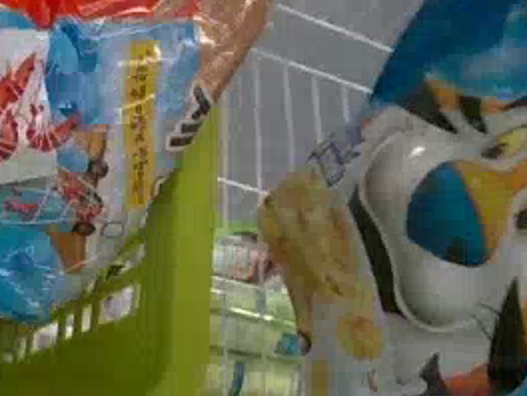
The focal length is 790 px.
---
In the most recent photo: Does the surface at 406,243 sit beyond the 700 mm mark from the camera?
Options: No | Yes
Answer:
No
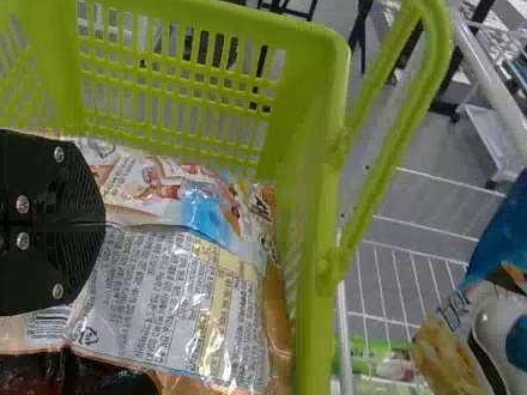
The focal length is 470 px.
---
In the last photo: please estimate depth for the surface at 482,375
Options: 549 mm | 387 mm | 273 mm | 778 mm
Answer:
387 mm
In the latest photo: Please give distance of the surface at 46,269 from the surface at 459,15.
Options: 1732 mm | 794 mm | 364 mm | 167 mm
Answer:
364 mm
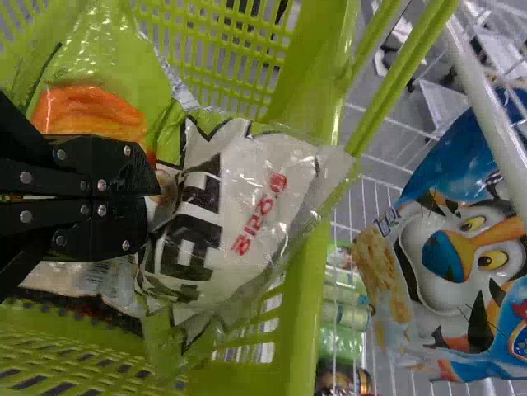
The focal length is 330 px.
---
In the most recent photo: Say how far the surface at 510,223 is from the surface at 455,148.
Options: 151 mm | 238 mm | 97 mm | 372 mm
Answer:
97 mm
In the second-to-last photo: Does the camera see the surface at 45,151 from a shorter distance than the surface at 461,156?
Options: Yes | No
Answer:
Yes
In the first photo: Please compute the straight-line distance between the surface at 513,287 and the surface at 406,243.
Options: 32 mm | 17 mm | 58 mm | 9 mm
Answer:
58 mm
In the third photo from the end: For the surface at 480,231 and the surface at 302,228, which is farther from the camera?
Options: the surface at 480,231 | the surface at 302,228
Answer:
the surface at 302,228
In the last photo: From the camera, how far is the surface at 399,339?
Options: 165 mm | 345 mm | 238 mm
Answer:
345 mm
